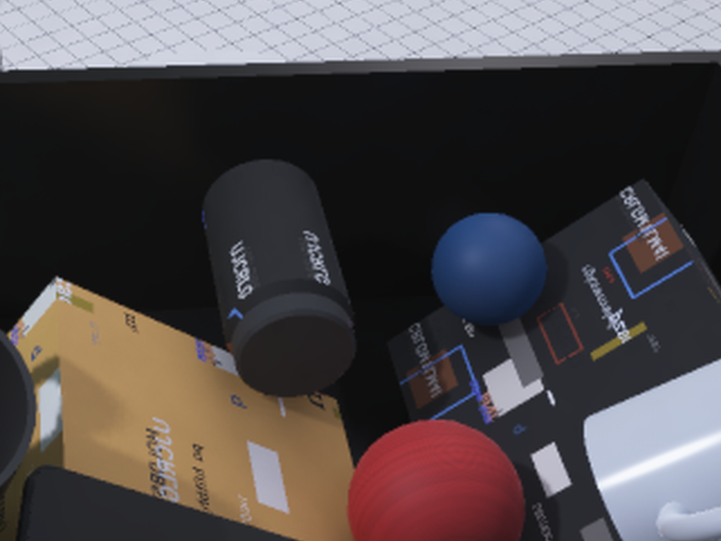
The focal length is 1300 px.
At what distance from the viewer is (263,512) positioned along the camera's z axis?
1.847 ft

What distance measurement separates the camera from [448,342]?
2.268 ft

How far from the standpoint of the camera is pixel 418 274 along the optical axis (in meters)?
0.804

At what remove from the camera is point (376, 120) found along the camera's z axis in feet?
2.355

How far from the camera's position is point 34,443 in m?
0.525

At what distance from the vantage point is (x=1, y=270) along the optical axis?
0.734 m

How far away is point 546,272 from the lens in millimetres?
678

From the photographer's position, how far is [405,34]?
41.57 inches
